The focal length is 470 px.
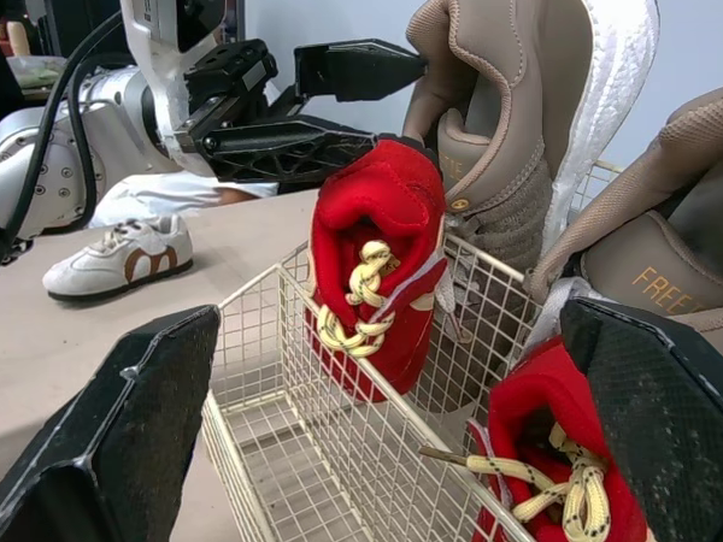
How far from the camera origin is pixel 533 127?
0.700 feet

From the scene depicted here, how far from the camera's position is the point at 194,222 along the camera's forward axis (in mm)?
666

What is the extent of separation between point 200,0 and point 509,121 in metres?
0.14

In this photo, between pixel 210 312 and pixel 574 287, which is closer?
pixel 210 312

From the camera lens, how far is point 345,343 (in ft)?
0.70

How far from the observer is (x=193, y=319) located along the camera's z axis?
8.7 cm

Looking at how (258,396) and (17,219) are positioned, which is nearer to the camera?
(17,219)

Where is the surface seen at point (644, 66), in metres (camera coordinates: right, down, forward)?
(0.133, -0.096, 0.220)

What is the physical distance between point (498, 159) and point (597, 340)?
0.464 ft

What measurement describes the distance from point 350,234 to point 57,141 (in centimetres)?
16.9

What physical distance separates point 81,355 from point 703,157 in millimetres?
455

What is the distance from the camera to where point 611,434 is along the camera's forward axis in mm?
86

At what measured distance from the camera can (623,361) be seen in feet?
0.27

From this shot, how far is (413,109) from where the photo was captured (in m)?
0.26

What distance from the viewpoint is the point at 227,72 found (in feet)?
0.69

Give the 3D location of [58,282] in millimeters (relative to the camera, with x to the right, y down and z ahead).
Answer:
(-308, 12, 466)

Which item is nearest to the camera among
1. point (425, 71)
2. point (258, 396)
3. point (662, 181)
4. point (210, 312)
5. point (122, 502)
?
point (122, 502)

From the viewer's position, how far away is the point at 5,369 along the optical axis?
1.261ft

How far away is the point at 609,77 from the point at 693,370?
196 mm

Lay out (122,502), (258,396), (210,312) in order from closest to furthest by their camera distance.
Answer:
1. (122,502)
2. (210,312)
3. (258,396)

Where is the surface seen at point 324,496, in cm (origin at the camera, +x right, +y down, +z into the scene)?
(-2.5, 14.7, 30.4)

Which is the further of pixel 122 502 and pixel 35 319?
pixel 35 319
